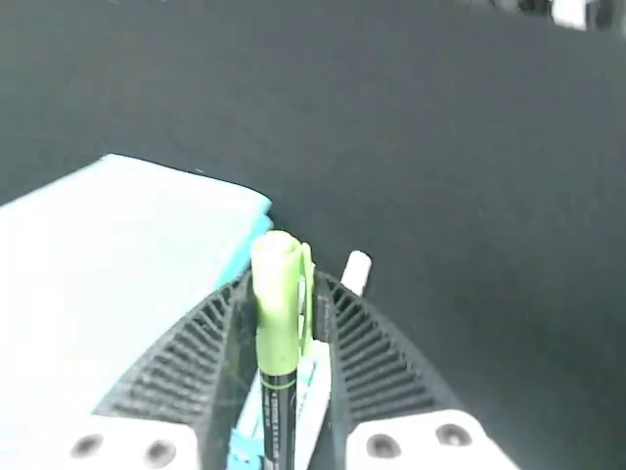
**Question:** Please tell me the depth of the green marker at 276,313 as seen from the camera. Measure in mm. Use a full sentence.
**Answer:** The camera sees the green marker at 276,313 at a depth of 123 millimetres.

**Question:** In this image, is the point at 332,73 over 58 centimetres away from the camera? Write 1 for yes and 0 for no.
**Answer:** 0

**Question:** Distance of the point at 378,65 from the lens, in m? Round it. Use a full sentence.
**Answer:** From the viewpoint of this photo, the point at 378,65 is 0.37 metres away.

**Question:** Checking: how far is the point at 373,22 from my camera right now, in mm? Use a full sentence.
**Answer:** Looking through the camera, the point at 373,22 is about 391 millimetres away.

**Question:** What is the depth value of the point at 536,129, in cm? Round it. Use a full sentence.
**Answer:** The point at 536,129 appears at a camera distance of 35 centimetres.

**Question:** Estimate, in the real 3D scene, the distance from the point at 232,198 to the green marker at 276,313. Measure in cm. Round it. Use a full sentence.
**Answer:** As the crow flies, the point at 232,198 to the green marker at 276,313 is 19 centimetres.

